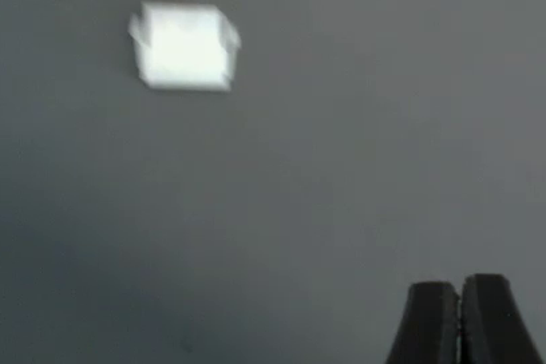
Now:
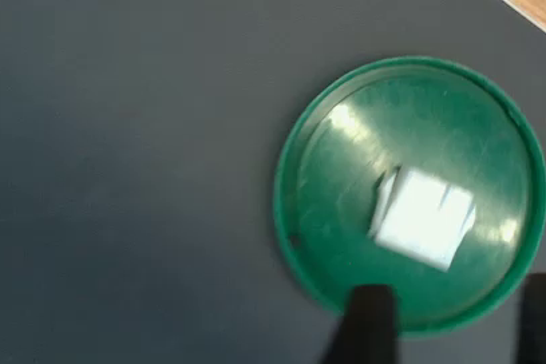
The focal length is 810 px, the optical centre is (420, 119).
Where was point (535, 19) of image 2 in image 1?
out of view
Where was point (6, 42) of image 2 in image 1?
out of view
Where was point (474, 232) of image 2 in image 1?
out of view
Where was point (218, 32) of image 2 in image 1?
out of view
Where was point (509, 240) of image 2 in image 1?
out of view
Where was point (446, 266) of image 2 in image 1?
out of view
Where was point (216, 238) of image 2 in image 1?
out of view
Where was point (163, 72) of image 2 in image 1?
out of view
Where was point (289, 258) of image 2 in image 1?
out of view
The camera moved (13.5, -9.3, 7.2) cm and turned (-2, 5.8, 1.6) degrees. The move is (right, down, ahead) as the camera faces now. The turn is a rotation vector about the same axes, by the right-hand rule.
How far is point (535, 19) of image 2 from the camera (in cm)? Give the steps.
In image 1: out of view, so can't triangulate
Depth by eye ≈ 26.9 cm
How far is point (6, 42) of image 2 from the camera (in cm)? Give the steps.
In image 1: out of view, so can't triangulate
Depth by eye ≈ 22.3 cm
